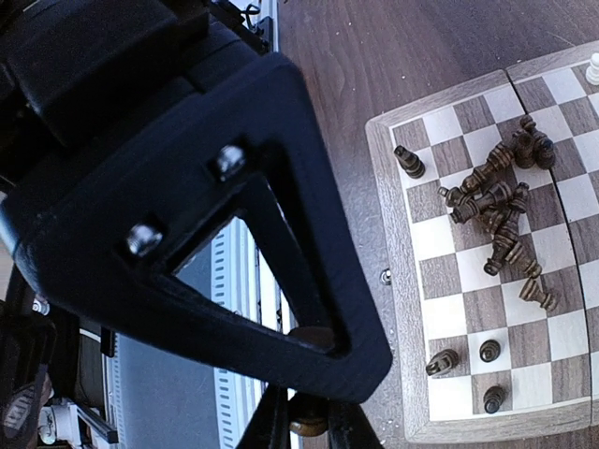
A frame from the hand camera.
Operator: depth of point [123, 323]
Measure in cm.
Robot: The camera is 4.5 centimetres from point [123, 323].
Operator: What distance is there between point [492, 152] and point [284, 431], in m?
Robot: Straight line: 0.220 metres.
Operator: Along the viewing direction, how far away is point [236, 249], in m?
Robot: Point [236, 249] sits about 0.391 metres away.
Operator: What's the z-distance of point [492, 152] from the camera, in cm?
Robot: It's roughly 20.0 centimetres from the lens.
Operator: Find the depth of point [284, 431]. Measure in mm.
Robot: Depth: 70 millimetres.
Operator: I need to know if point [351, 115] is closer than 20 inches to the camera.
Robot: Yes
